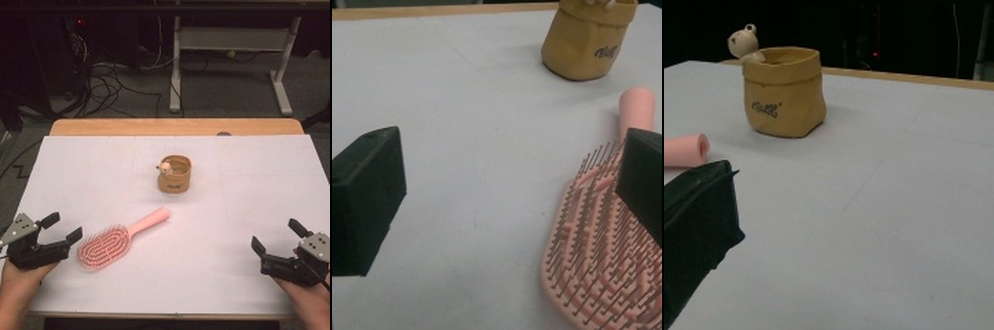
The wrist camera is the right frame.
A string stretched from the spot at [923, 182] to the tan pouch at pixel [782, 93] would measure 15.5 cm.
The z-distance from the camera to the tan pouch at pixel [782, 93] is 30.0 cm.
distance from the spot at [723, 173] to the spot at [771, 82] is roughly 22.5 cm
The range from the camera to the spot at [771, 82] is 29.6 cm.
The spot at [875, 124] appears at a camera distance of 33.6 cm.
